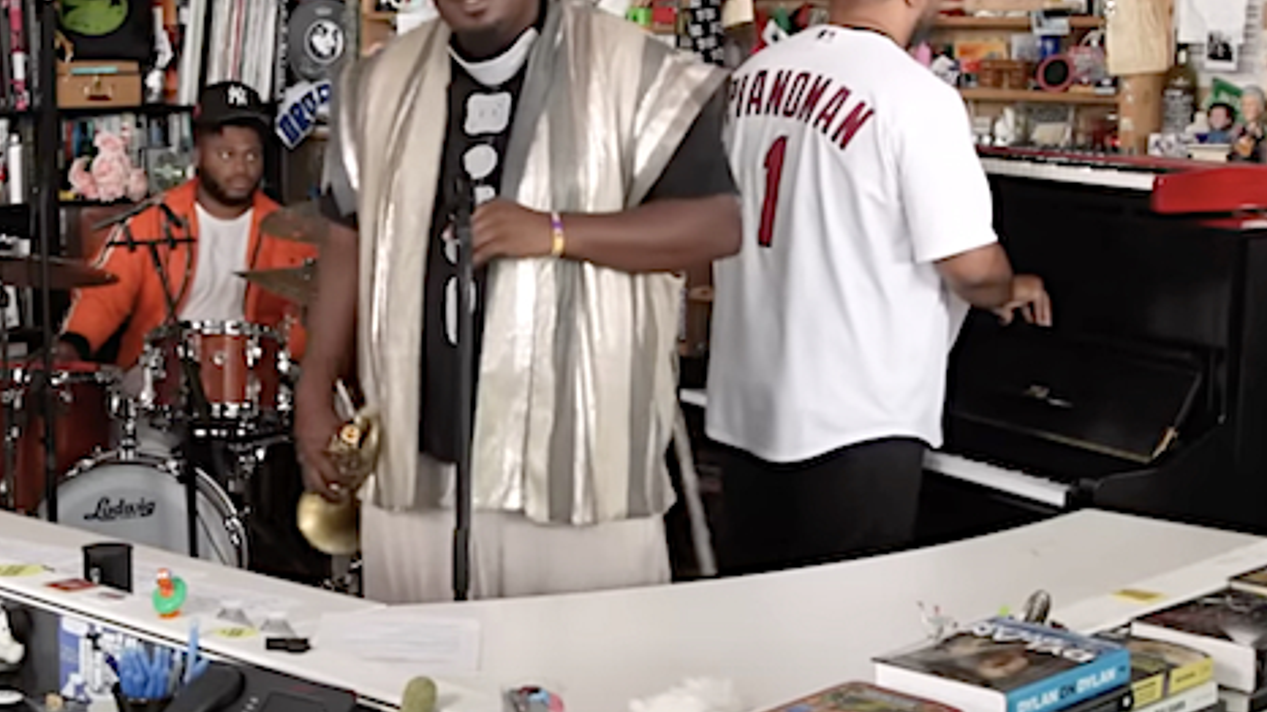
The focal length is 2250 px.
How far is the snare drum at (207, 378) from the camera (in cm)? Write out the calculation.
Opposite edges: (140, 366), (293, 366)
Real size ≈ 35.4 cm
Size in pixels = 293 - 140 = 153 px
Distance = focal length × real size / size in pixels = 2250 × 35.4 / 153 = 520.6 cm
